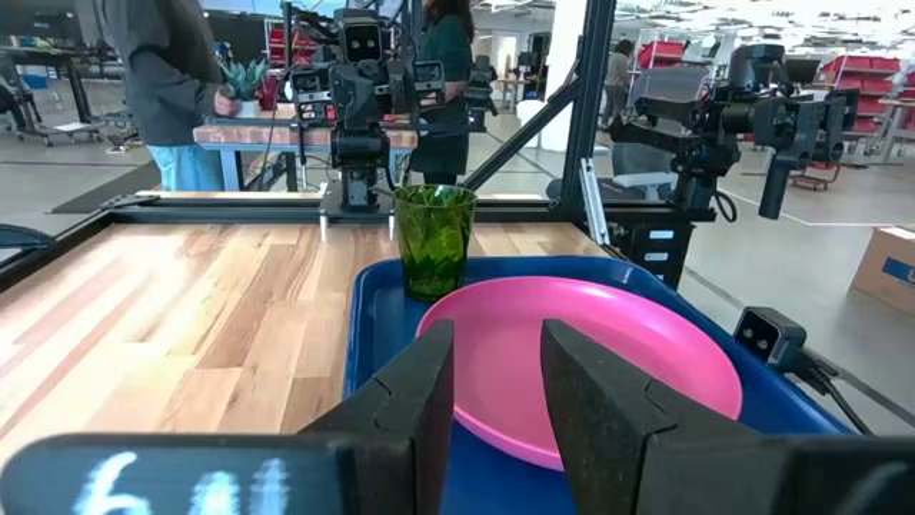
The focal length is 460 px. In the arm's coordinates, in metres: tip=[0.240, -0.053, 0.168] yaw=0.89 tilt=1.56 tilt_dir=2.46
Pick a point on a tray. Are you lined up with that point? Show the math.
Tray: at (493, 484)
Spot straight below the gripper: below the picture
Error right in the picture ~ 0.018 m
Error up in the picture ~ 0.130 m
Picture right, in the arm's axes = (cos(yaw), sin(yaw)) = (cos(0.89), sin(0.89)) = (0.629, 0.777)
Picture up, in the arm's axes = (-sin(yaw), cos(yaw)) = (-0.777, 0.629)
Move = error right * picture right + error up * picture up = 0.018 * (0.629, 0.777) + 0.130 * (-0.777, 0.629) = (-0.090, 0.096) m
New position = tip + move = (0.240, -0.053) + (-0.090, 0.096) = (0.150, 0.043) m
Length of the move = sqrt((-0.090)**2 + 0.096**2) = 0.132 m
Lined up (within 0.02 m)? 0.132 >= 0.02, so no
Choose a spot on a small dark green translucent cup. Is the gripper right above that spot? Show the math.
Small dark green translucent cup: at (439, 273)
Spot straight below the gripper: below the picture
Error right in the picture ~ -0.029 m
Error up in the picture ~ 0.364 m
Picture right, in the arm's axes = (cos(yaw), sin(yaw)) = (cos(0.89), sin(0.89)) = (0.629, 0.777)
Picture up, in the arm's axes = (-sin(yaw), cos(yaw)) = (-0.777, 0.629)
Move = error right * picture right + error up * picture up = -0.029 * (0.629, 0.777) + 0.364 * (-0.777, 0.629) = (-0.301, 0.206) m
New position = tip + move = (0.240, -0.053) + (-0.301, 0.206) = (-0.061, 0.153) m
Length of the move = sqrt((-0.301)**2 + 0.206**2) = 0.365 m
Lined up (within 0.02 m)? 0.365 >= 0.02, so no
